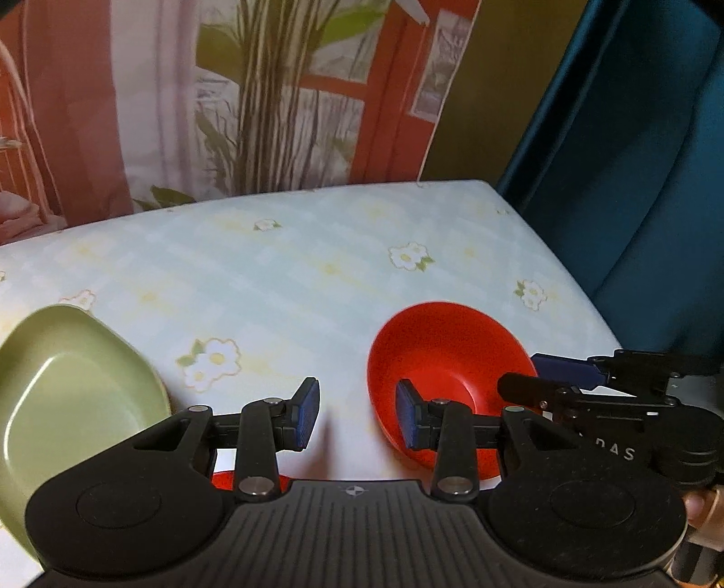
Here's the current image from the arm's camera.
**Question:** distance camera the surface at (x=175, y=432)
[mm]
**Answer:** 79

**Question:** Is distance camera to the surface at (x=265, y=295) smaller than 570 millimetres? Write 1 for yes and 0 for no.
**Answer:** 1

**Question:** At what distance from the camera does the surface at (x=167, y=305) appear? [mm]
**Answer:** 234

**Question:** the depth at the surface at (x=539, y=383)? [mm]
**Answer:** 157

